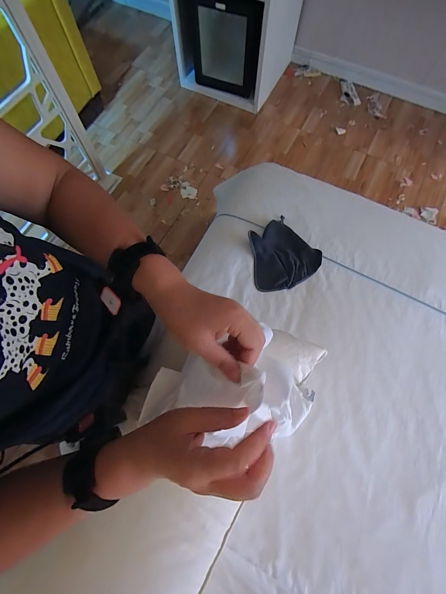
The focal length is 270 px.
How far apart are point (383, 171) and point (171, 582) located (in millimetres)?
2122

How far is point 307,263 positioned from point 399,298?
12.08 inches

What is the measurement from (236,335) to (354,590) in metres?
0.814

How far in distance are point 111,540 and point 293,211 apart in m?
0.993

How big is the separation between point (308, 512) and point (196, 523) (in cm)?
30.5

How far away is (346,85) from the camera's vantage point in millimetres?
1968

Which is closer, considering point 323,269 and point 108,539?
point 108,539

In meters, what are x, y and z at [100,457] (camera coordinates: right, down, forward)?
(-0.125, 0.165, 0.282)

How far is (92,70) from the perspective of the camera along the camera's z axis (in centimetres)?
164.3

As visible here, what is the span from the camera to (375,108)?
1.933 metres

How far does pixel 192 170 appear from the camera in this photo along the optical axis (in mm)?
1722

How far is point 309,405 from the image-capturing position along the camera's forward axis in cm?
63.6

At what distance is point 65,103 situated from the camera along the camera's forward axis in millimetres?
1224

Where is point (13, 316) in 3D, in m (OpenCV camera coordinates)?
(-0.196, 0.018, 0.256)

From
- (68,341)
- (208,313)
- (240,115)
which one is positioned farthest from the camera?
(240,115)

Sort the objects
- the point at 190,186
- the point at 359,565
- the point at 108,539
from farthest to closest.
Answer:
the point at 190,186 > the point at 359,565 > the point at 108,539

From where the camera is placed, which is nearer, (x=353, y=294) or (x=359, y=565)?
(x=359, y=565)

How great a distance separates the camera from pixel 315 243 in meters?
0.923

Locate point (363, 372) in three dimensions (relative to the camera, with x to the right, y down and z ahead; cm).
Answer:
(39.5, 21.3, 77.5)

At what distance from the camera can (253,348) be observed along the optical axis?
0.980ft

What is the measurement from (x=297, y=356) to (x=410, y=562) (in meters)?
0.561

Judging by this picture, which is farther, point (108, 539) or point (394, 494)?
point (394, 494)

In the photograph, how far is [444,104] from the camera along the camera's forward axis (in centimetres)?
187.8
